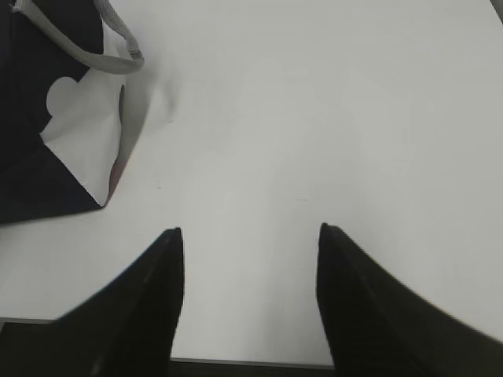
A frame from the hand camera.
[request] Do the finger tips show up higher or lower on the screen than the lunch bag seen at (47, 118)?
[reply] In the photo, the finger tips appear lower than the lunch bag seen at (47, 118).
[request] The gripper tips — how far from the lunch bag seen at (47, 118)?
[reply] My estimate: 29.8 cm.
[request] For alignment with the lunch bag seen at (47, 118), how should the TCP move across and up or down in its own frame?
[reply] You'd move 17.5 cm to the left and 2.4 cm down.
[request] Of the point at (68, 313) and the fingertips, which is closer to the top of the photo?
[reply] The fingertips are closer to the top edge than the point at (68, 313).
